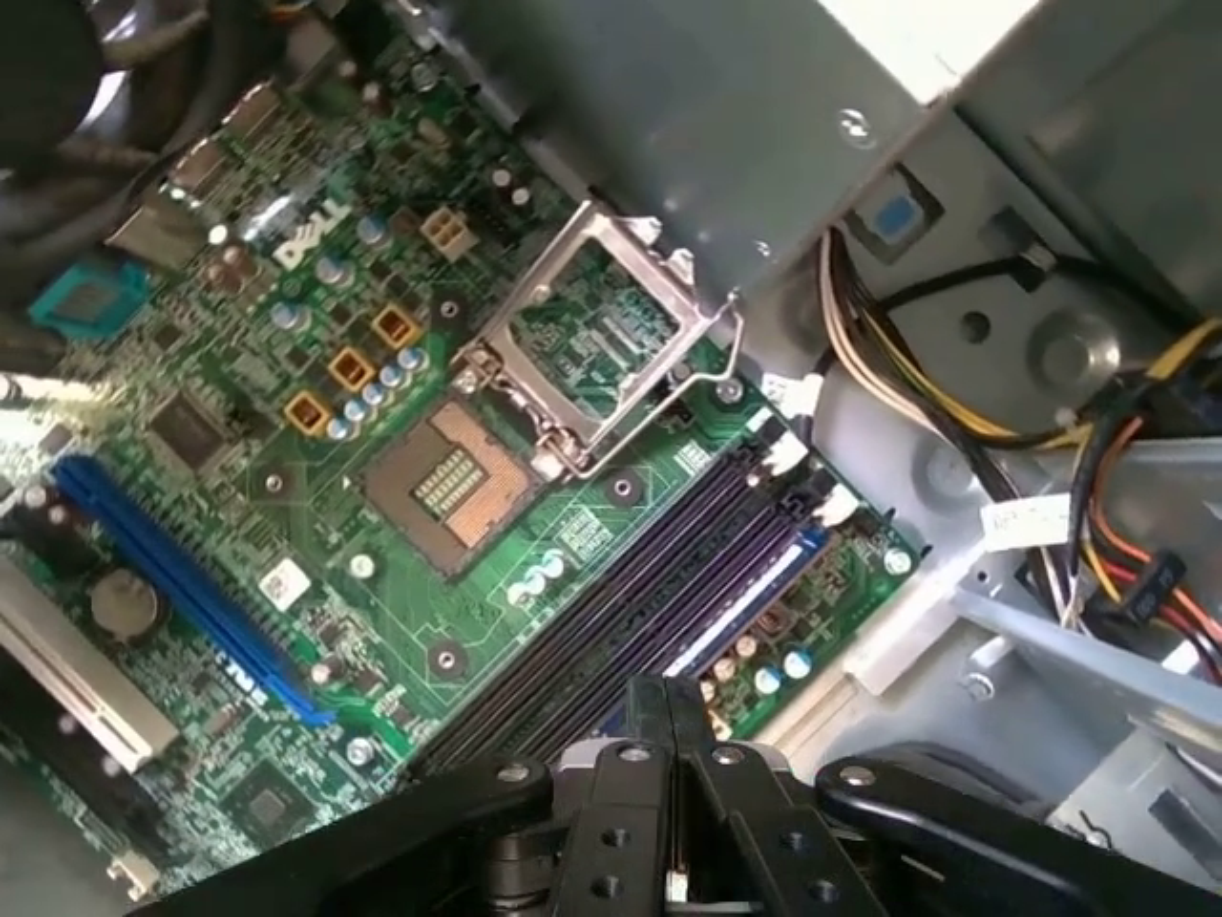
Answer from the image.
To make the ram's bounding box enclose the open CPU socket as well, do you extend it on the left or right side?

left

Picture this frame reflected across its vertical center line. On which side of the ram, left or right, does the open CPU socket land?

right

